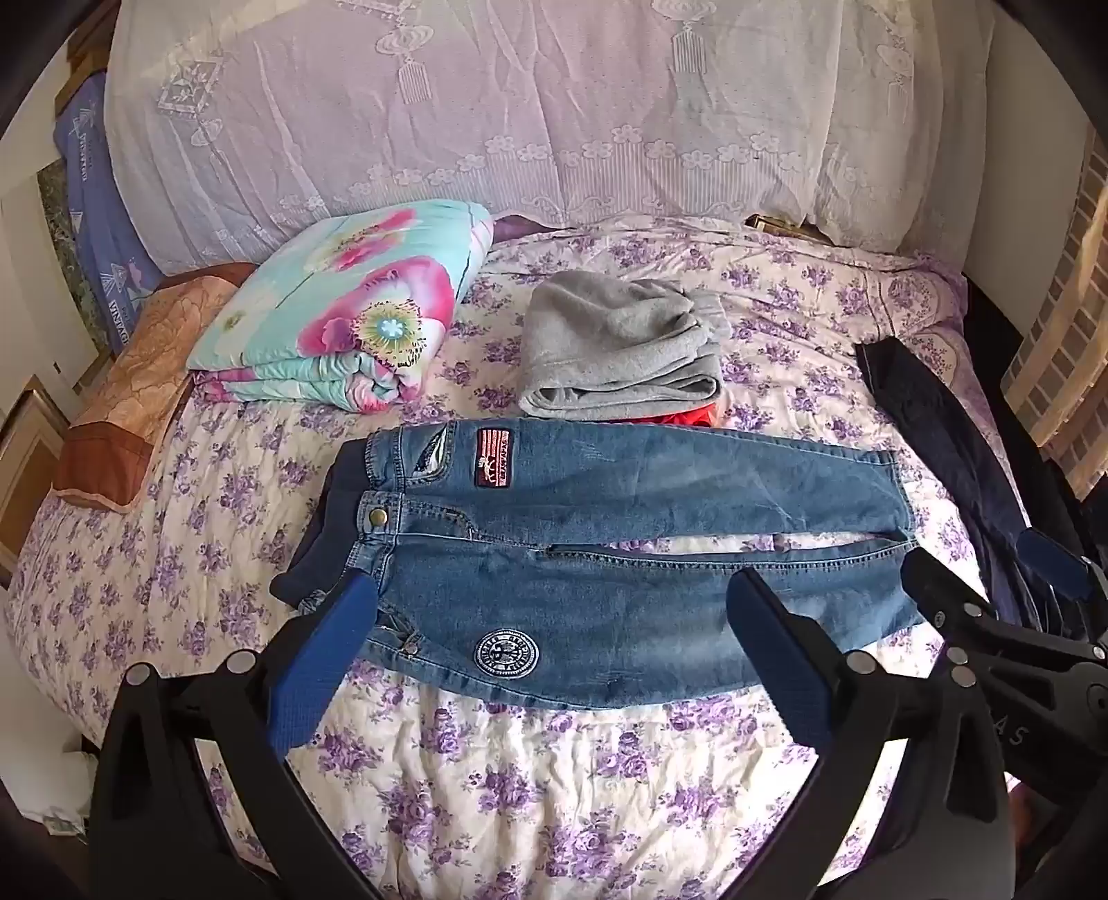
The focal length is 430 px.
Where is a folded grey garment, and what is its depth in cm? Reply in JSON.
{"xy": [615, 353], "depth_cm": 42.4}
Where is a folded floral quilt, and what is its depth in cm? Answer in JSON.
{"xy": [345, 311], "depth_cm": 46.8}
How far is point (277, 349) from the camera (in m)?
0.467
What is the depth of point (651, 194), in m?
0.616
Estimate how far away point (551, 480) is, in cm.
43.7
